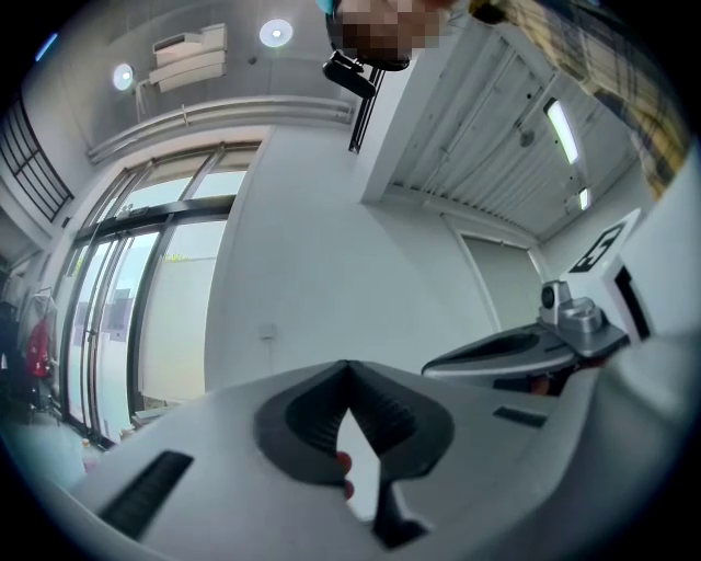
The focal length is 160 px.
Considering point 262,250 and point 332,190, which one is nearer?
point 262,250

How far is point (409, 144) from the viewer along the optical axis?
4.391 feet

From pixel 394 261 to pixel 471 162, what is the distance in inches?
66.30

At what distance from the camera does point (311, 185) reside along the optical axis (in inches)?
61.22

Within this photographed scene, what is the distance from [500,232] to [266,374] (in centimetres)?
410.3

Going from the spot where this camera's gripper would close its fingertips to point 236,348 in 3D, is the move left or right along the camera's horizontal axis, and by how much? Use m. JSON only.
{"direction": "left", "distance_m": 0.648}

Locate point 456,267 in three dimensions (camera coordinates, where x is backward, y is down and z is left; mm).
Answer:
(-1575, -132, -1140)

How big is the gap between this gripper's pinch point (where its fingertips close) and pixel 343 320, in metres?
0.942

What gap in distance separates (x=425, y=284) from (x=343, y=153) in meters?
2.176

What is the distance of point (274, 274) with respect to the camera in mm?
1048

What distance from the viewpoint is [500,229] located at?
2.481 metres

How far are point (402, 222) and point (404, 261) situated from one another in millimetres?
505

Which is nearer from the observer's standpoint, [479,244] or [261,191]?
[261,191]

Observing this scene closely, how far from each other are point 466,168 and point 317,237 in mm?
2018

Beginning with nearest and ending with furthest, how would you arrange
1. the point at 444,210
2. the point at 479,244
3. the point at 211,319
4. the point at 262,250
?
1. the point at 211,319
2. the point at 262,250
3. the point at 444,210
4. the point at 479,244

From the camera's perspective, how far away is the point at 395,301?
3.904 feet

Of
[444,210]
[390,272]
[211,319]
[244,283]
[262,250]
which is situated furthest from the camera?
[444,210]

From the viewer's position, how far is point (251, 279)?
0.990 meters

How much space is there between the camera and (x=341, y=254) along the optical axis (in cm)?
125.1

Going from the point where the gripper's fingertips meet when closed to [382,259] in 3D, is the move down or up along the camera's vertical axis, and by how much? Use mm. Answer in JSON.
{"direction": "up", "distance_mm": 229}

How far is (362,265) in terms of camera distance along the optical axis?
1.258 m

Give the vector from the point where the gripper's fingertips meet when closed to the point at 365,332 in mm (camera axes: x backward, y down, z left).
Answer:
(-918, 282, -97)

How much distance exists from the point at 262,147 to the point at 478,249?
354.7 cm

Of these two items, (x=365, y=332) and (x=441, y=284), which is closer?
(x=365, y=332)

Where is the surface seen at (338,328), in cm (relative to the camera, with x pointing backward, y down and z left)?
(-100.1, 29.8, 6.2)

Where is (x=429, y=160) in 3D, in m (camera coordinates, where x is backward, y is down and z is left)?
(-1.502, -1.344, -0.906)

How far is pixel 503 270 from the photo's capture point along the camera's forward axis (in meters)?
2.240
